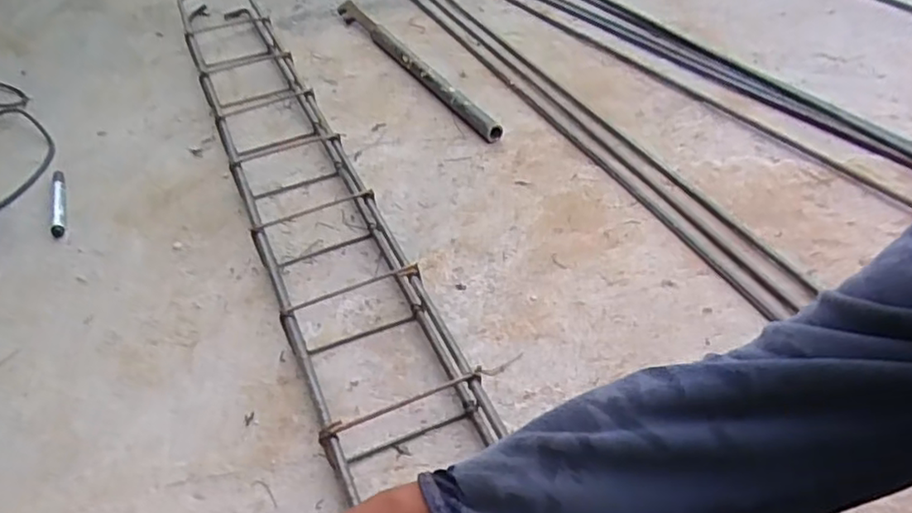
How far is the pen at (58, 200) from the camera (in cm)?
88.4
